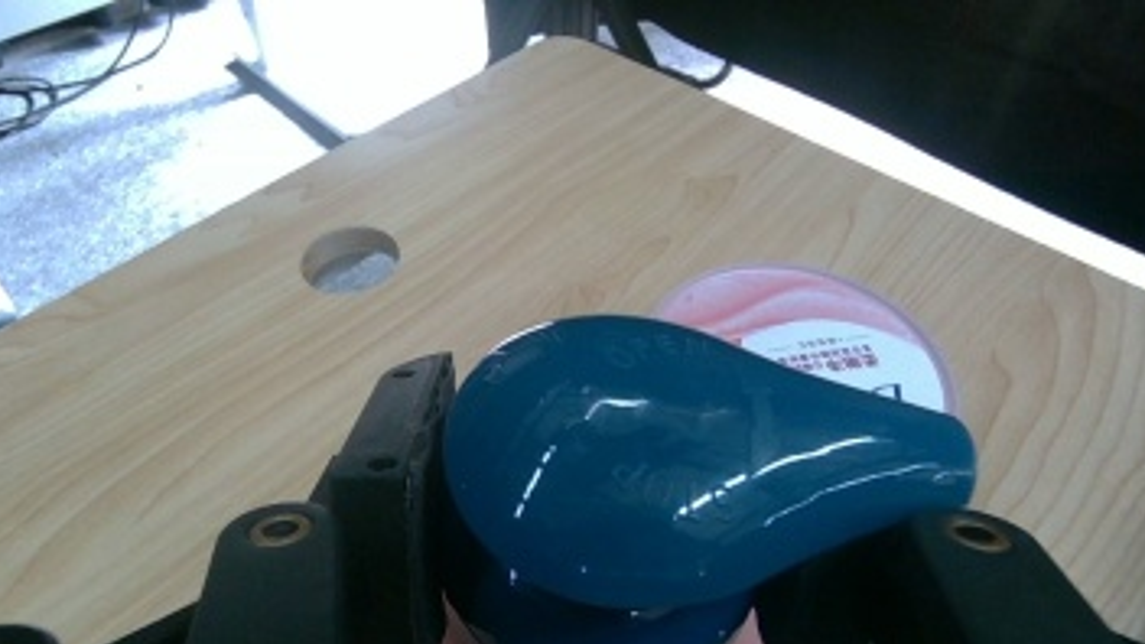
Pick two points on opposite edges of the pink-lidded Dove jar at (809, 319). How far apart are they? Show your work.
True size ~ 8.2 cm
Opposite edges: (693, 281), (943, 364)
Size in pixels = sqrt((943 - 693)**2 + (364 - 281)**2) = 263 px
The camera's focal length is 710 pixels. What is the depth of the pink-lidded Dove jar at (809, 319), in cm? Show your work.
Depth = focal length * true size / size in pixels = 710 * 8.2 / 263 = 22.1 cm
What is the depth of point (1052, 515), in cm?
26.5
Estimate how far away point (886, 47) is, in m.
1.110
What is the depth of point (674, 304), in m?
0.237
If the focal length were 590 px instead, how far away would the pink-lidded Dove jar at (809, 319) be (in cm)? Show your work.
Depth = focal length * true size / size in pixels = 590 * 8.2 / 263 = 18.4 cm
